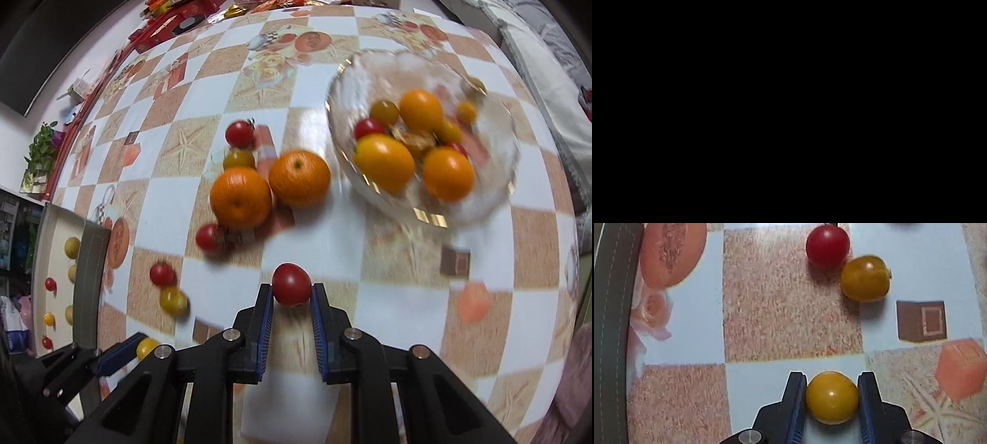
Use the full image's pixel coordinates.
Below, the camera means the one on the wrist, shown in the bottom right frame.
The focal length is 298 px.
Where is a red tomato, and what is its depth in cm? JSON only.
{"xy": [827, 246], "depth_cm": 12.5}
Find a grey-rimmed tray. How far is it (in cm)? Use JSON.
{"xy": [608, 313], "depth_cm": 10.7}
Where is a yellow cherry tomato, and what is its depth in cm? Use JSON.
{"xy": [832, 397], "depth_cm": 10.6}
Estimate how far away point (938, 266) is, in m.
0.144
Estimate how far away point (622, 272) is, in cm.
11.8
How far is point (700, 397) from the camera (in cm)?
12.2
